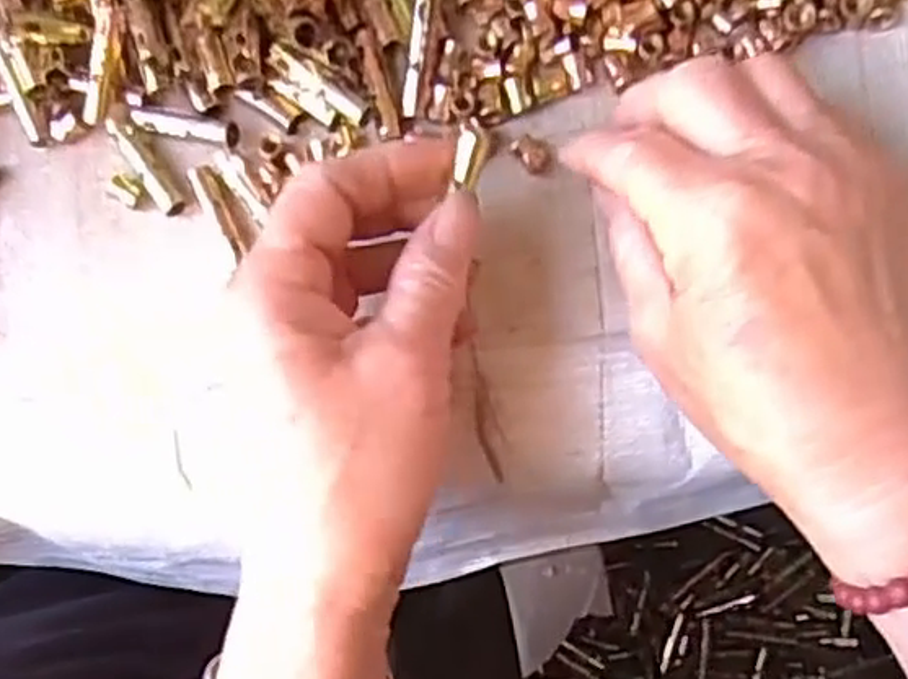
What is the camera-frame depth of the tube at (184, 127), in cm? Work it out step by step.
Opposite edges: (129, 115), (238, 138)
Physical size across the line of sight ~ 3.8 cm
Apparent size = sqrt((238 - 129)**2 + (138 - 115)**2) = 111 px
Focal length ~ 1030 px
Distance from the camera = focal length * physical size / apparent size = 1030 * 3.8 / 111 = 35.3 cm
